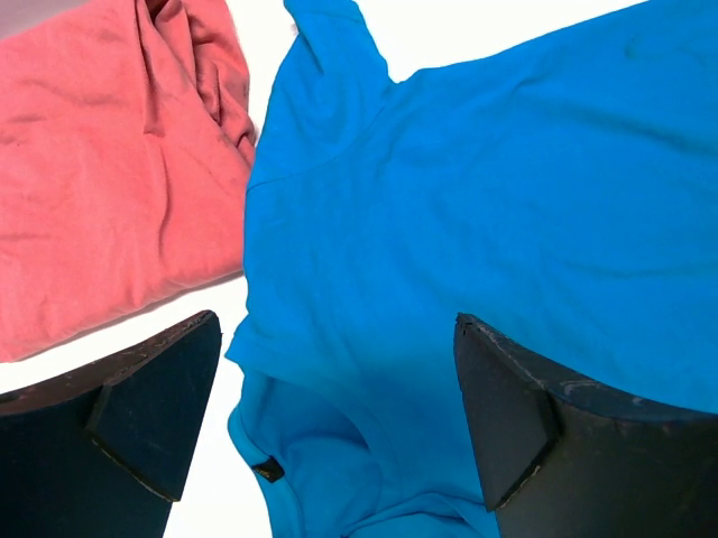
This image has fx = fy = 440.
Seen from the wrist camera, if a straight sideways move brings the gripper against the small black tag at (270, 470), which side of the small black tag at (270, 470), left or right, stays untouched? left
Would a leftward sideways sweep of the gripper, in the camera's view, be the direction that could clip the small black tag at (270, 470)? yes
